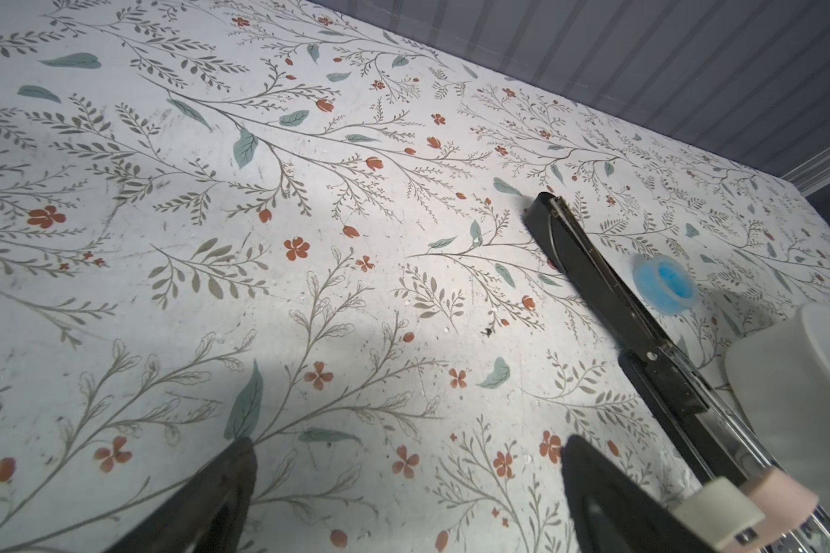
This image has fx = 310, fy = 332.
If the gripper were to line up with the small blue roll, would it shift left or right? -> right
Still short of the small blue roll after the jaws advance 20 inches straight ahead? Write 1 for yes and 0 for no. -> 0
